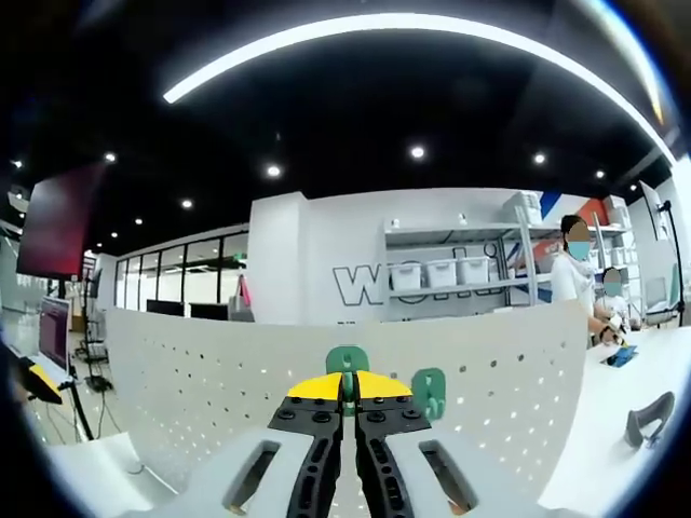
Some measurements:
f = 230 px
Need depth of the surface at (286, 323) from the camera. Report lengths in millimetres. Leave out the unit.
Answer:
2390
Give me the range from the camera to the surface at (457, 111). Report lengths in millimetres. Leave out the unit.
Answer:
1772
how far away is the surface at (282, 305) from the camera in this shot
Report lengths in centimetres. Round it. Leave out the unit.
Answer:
244
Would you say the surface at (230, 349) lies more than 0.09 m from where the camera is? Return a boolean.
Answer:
True
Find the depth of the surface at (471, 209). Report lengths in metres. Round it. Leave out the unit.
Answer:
2.54
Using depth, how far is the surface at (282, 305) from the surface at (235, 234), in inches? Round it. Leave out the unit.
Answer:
78
